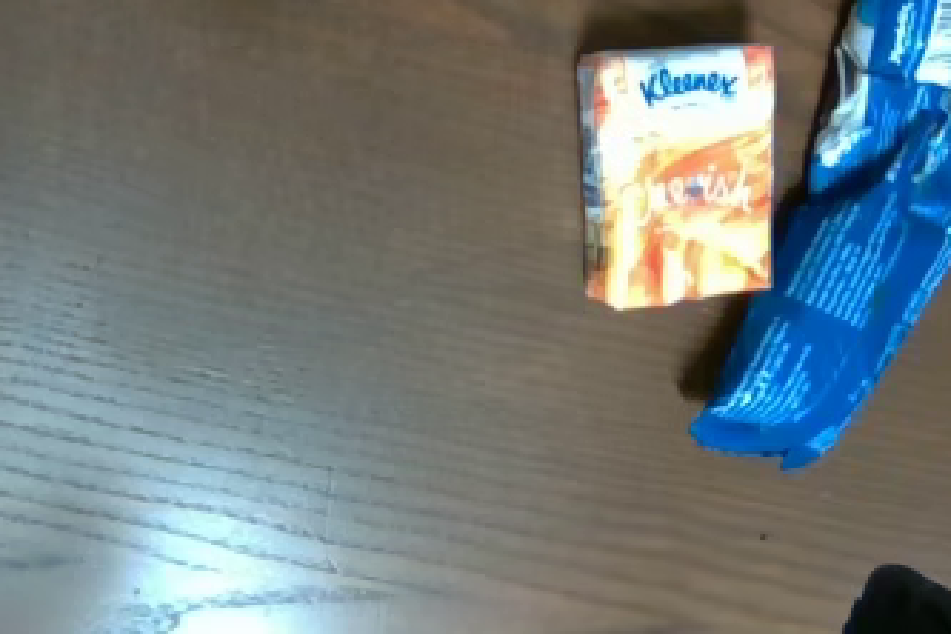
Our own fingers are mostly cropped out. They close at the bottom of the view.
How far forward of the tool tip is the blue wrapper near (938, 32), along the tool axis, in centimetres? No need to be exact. Something like 21 cm.
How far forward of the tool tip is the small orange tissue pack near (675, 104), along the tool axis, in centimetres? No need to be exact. Something like 19 cm.
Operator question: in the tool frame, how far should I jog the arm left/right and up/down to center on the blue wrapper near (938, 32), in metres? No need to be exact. Shift 0.16 m to the right and 0.02 m up.
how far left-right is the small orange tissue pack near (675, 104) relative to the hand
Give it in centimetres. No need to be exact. From here, 8 cm to the right.
